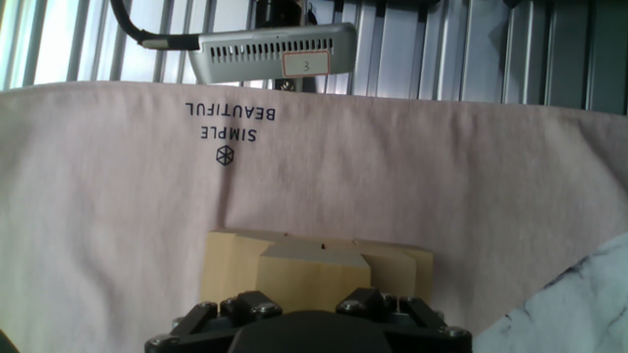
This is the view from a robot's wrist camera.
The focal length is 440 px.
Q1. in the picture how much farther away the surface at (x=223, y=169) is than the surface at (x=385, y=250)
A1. 4.1 inches

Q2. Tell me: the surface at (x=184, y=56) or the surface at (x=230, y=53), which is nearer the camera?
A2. the surface at (x=230, y=53)

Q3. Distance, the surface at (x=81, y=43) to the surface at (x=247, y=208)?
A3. 8.7 inches

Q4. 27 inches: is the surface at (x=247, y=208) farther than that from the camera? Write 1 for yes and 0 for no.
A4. 0

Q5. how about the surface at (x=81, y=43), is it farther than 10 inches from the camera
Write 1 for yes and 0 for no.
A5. 1

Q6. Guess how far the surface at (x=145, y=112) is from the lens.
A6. 16.1 inches

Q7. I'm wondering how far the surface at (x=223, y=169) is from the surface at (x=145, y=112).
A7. 3.5 inches

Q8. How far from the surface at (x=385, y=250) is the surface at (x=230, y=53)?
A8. 6.4 inches

